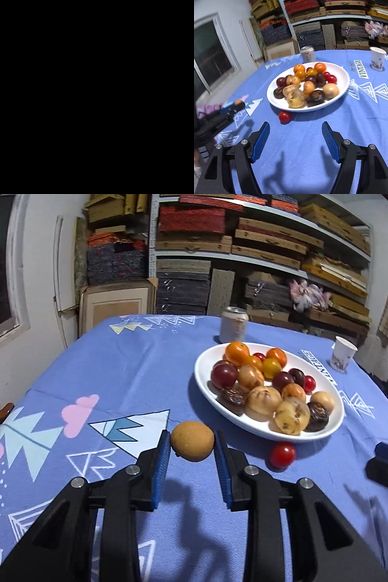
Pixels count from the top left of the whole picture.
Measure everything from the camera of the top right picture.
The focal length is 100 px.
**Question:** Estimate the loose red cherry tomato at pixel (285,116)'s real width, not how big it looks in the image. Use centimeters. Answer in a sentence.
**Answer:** The real width of the loose red cherry tomato at pixel (285,116) is roughly 3.0 cm.

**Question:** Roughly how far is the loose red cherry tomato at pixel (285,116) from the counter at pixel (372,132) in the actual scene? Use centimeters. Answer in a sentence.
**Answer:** Measured in 3D, the distance from the loose red cherry tomato at pixel (285,116) to the counter at pixel (372,132) is 20.0 cm.

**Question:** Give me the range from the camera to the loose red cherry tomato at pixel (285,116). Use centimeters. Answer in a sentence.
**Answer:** Along the camera's viewing axis, the loose red cherry tomato at pixel (285,116) is 21.8 cm out.

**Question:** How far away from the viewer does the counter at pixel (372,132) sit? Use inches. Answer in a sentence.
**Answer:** Seen from the camera, the counter at pixel (372,132) lies at a depth of 5.3 in.

